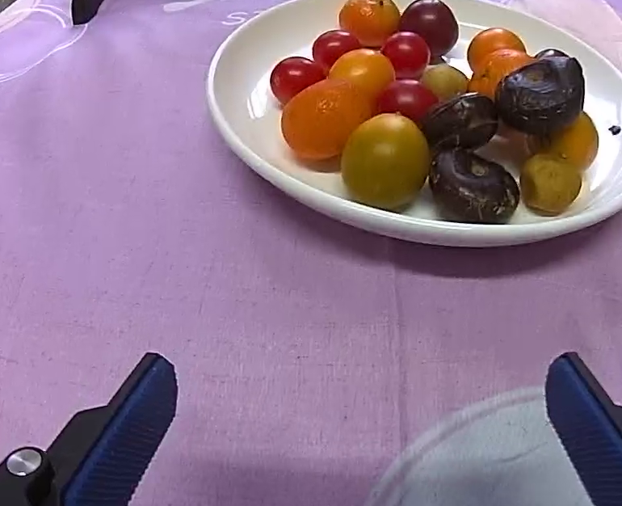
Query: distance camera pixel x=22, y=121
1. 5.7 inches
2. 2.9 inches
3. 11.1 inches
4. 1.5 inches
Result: 3
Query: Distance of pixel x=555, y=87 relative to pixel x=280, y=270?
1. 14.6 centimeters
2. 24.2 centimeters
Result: 1
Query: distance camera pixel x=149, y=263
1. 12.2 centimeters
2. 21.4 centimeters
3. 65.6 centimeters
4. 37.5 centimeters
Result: 2
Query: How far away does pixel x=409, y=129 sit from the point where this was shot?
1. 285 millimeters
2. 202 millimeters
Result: 2
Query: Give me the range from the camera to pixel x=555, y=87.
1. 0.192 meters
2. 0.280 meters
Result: 1
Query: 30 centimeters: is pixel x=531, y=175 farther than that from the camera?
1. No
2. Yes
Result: 1
